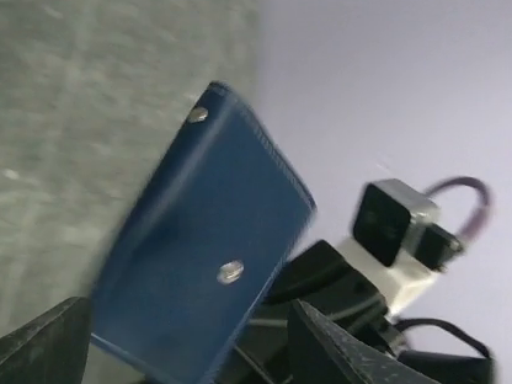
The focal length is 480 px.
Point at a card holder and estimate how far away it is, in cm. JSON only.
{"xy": [224, 209], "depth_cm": 18.6}
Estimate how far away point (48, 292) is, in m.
0.396
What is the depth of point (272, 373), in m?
0.260
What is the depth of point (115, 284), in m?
0.168
